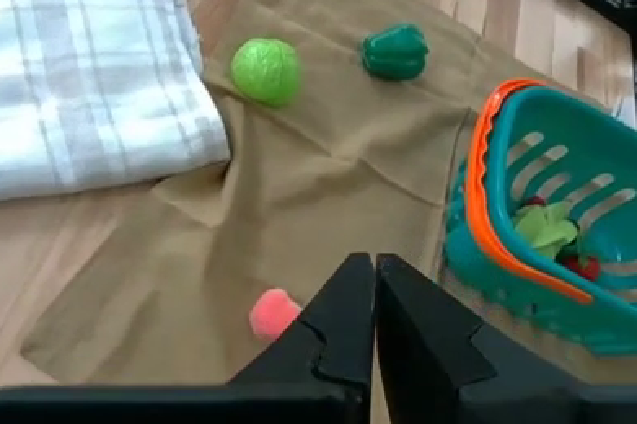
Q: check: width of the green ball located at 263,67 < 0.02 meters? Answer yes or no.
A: no
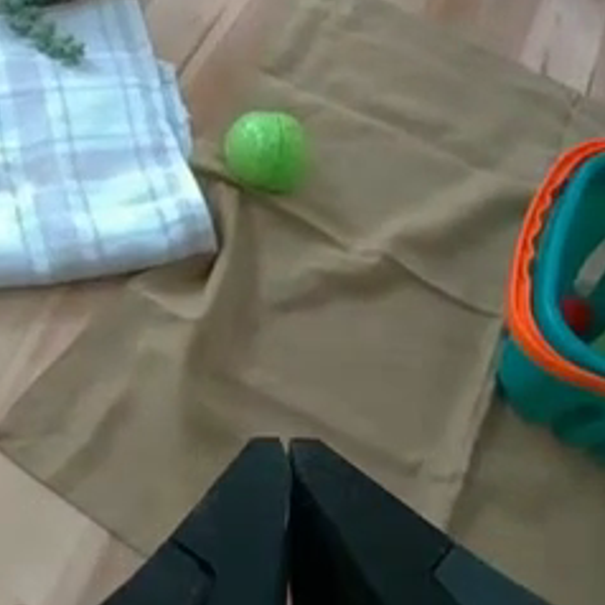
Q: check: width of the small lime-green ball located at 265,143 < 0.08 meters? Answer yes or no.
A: yes
